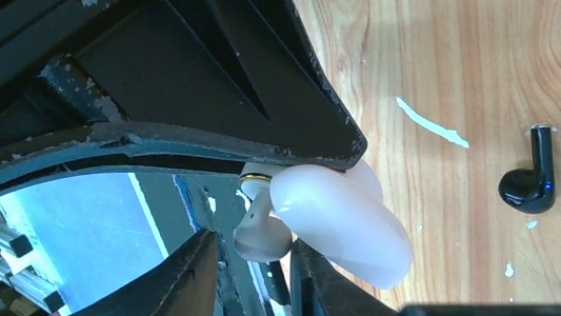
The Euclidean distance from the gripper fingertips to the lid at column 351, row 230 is 39 mm.
